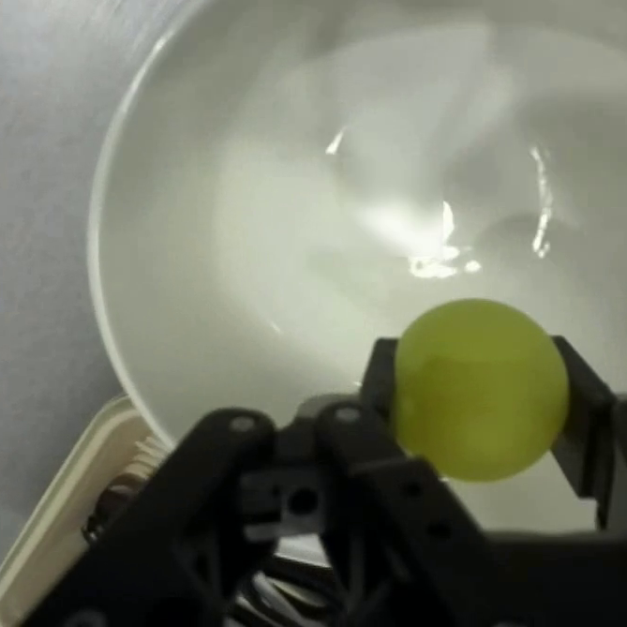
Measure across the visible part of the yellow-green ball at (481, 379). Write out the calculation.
Physical span: about 4.1 cm
Endpoints: (481, 299), (481, 482)
Span in the image = 482 - 299 = 183 px
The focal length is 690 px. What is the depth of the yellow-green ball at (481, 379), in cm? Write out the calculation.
Depth = focal length * physical span / span in the image = 690 * 4.1 / 183 = 15.5 cm
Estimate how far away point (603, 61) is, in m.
0.18
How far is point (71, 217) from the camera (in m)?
0.23
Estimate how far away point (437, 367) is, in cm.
14.7
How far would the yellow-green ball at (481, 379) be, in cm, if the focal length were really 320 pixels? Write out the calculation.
Depth = focal length * physical span / span in the image = 320 * 4.1 / 183 = 7.2 cm
